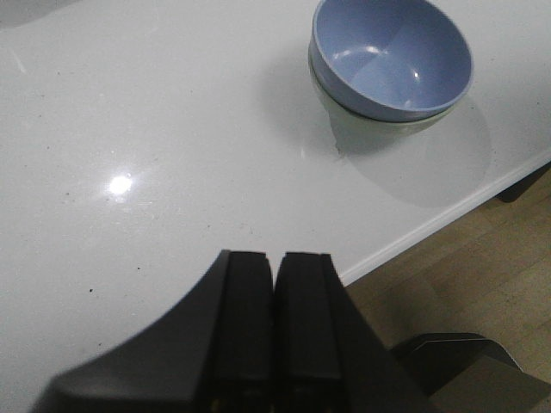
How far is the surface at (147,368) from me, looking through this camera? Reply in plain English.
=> The camera is separated from the surface at (147,368) by 0.066 m.
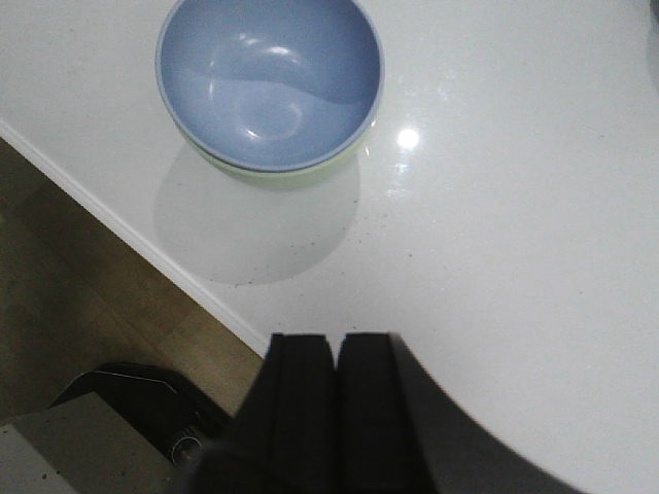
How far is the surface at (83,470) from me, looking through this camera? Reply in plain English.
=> The camera is separated from the surface at (83,470) by 0.689 m.
